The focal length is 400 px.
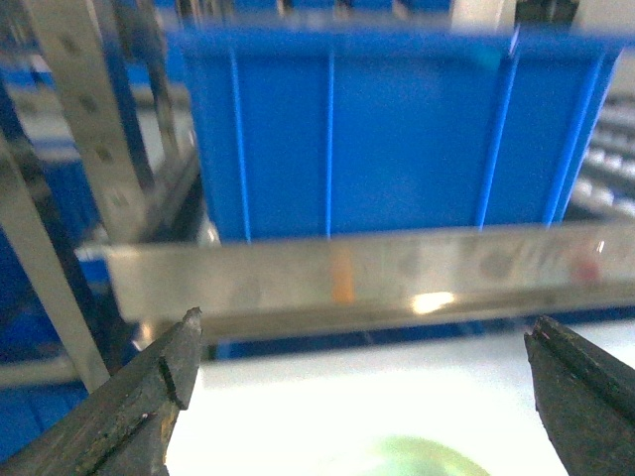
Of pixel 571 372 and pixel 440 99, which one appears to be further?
pixel 440 99

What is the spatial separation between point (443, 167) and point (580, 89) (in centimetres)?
11.3

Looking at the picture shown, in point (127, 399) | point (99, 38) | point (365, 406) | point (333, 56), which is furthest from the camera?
point (365, 406)

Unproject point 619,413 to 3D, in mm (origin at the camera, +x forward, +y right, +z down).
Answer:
(71, 52, 30)

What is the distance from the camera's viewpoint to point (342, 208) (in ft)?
1.020

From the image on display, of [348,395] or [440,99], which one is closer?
[440,99]

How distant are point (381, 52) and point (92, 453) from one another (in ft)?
0.853

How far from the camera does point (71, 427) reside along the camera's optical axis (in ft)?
0.209

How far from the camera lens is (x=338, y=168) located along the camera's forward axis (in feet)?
0.970

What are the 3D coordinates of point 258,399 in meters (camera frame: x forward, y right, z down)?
(0.365, -0.064, 0.141)

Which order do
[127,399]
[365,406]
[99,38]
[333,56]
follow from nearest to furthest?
1. [127,399]
2. [333,56]
3. [99,38]
4. [365,406]

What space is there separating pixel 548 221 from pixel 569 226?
33 mm

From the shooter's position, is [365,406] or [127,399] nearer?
[127,399]

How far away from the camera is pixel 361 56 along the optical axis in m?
0.256

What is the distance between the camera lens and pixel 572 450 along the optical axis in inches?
3.30

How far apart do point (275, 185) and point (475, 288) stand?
0.209m

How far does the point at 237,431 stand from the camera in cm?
34.1

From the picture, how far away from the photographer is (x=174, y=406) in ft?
0.283

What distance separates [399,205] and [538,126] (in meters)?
0.121

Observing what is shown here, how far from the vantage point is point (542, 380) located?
0.307ft

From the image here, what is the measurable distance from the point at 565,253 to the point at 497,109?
0.164 meters

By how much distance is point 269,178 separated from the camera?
29.3 cm

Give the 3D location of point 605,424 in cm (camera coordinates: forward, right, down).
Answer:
(7.4, 5.2, 3.4)
